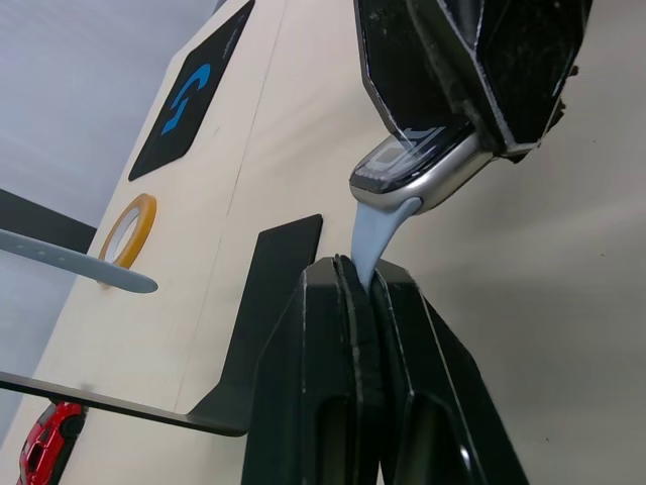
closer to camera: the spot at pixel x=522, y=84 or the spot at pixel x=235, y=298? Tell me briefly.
Going with the spot at pixel x=522, y=84.
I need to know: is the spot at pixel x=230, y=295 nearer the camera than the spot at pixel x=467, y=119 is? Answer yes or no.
no
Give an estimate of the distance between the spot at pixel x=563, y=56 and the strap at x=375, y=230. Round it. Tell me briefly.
approx 4 cm
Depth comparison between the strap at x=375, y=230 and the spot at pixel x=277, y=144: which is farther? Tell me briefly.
Looks like the spot at pixel x=277, y=144.
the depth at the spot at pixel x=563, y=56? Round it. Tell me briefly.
It's roughly 6 cm from the lens.
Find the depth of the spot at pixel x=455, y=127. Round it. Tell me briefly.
7 cm from the camera.
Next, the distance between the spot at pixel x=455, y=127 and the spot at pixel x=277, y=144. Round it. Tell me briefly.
roughly 28 cm
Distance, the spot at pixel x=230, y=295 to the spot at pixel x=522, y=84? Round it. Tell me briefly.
My estimate is 25 cm.
